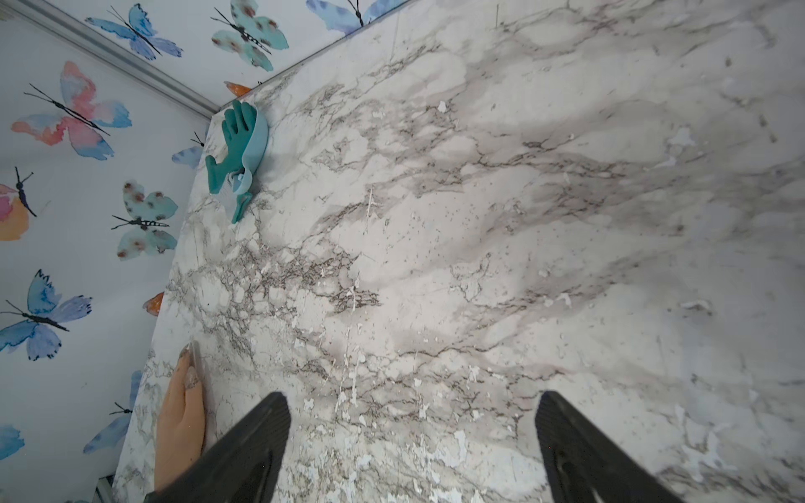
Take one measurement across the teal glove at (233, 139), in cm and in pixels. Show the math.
Real span ≈ 15.3 cm
Edge pixels: (211, 193), (248, 104)
Span in pixels = √((248 - 211)² + (193 - 104)²) = 96 px
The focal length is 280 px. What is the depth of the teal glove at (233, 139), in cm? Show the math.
Depth = focal length · real span / span in pixels = 280 · 15.3 / 96 = 44.6 cm
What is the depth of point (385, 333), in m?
0.256
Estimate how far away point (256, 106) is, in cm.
51.7
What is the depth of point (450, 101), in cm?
27.2
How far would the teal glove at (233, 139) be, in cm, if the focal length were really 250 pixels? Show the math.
Depth = focal length · real span / span in pixels = 250 · 15.3 / 96 = 39.8 cm
